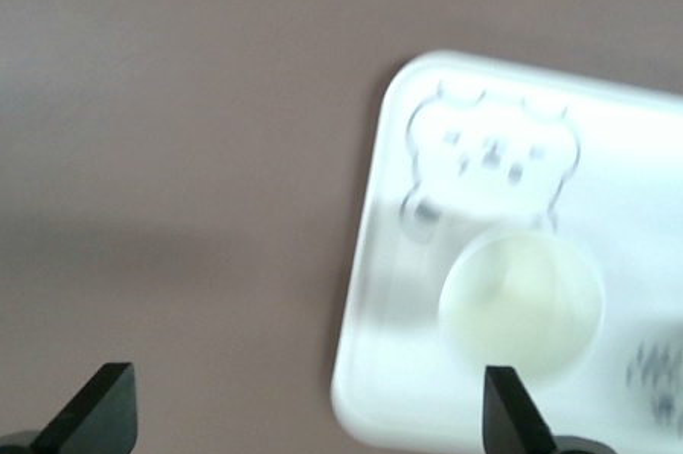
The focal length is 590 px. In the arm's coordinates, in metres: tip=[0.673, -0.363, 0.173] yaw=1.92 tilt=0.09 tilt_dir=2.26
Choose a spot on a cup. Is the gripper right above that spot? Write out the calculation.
Cup: pixel (522, 290)
Going straight down, the gripper lands at: (301, 267)
Offset right in the picture ≈ 0.127 m
Offset up in the picture ≈ -0.017 m
Picture right, in the arm's axes = (cos(yaw), sin(yaw)) = (cos(1.92), sin(1.92)) = (-0.342, 0.940)
Picture up, in the arm's axes = (-sin(yaw), cos(yaw)) = (-0.940, -0.342)
Move = offset right × picture right + offset up × picture up = 0.127 × (-0.342, 0.940) + (-0.017) × (-0.940, -0.342) = (-0.027, 0.125) m
New position = tip + move = (0.673, -0.363) + (-0.027, 0.125) = (0.646, -0.238) m
Distance to move = √((-0.027)² + 0.125²) = 0.128 m
Lined up (within 0.02 m)? 0.128 ≥ 0.02, so no
